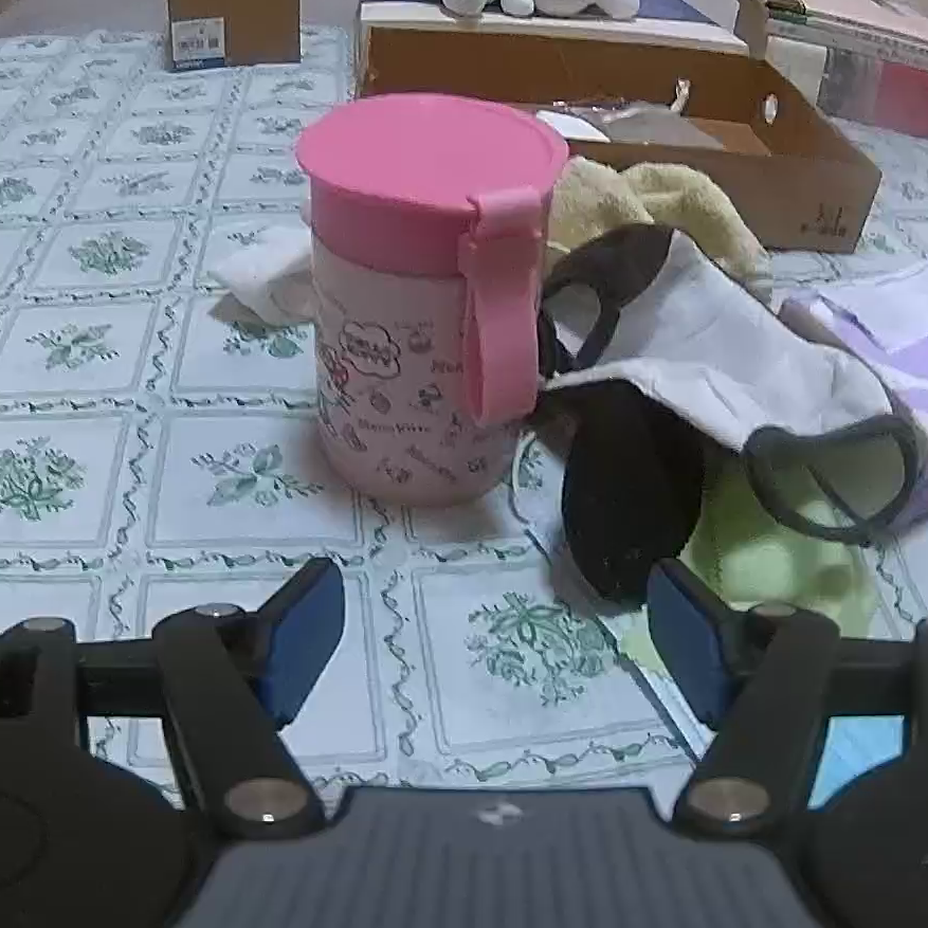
[request] Treating the picture as a map oriented with south at the top, which is further south: the black sock @ x=625, y=515 or the pink lidded cup @ x=419, y=295?
[reply] the pink lidded cup
[request] Which side edge of the image does the black sock @ x=625, y=515 manage to be nearer to than the pink lidded cup @ x=419, y=295, right or left?
[reply] right
[request] Is the horizontal gap from the pale green cloth @ x=774, y=559 to the left edge bigger than half the image width?
[reply] yes
[request] With x increasing rightward in the image, would sorting the list [the pink lidded cup @ x=419, y=295, the black sock @ x=625, y=515] by descending x leave it unchanged?
[reply] no
